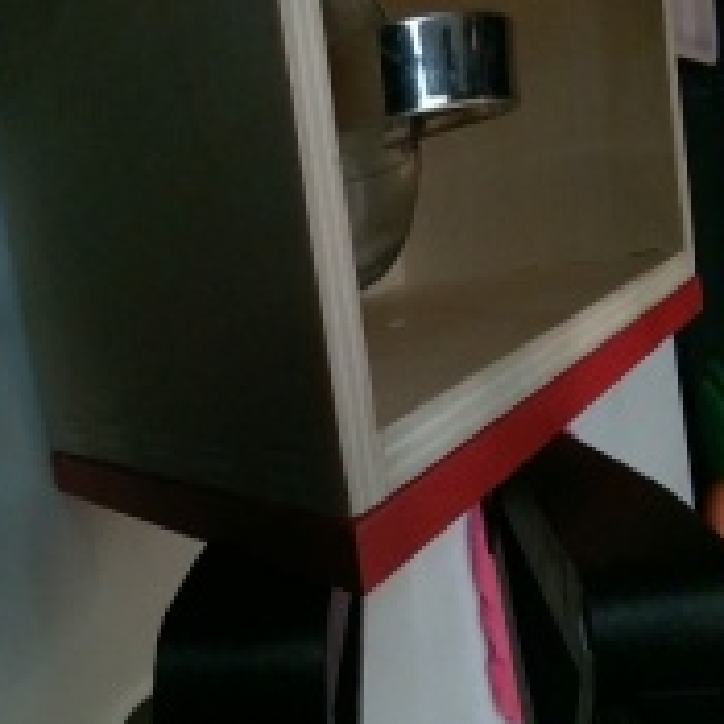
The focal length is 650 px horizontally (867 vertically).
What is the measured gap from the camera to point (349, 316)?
0.207 feet

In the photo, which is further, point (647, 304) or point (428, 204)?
point (428, 204)

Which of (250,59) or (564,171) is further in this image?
(564,171)

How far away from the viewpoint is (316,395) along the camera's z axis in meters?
0.064

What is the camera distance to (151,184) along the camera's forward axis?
0.078m

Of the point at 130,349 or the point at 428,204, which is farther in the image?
the point at 428,204

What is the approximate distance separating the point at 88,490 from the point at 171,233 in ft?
0.150

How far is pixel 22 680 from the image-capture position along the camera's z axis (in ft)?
0.378

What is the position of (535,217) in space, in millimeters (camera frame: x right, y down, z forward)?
(36, -23, 132)

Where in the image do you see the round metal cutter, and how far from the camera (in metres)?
(453, 72), 0.100 metres

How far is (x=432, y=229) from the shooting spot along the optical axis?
151 millimetres

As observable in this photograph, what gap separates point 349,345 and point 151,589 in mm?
86

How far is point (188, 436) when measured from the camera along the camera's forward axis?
83 millimetres

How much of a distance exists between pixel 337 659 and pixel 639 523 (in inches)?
1.63

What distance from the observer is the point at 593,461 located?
100mm

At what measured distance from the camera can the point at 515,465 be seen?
0.084m

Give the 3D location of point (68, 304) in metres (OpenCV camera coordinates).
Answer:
(-0.044, -0.007, 0.100)
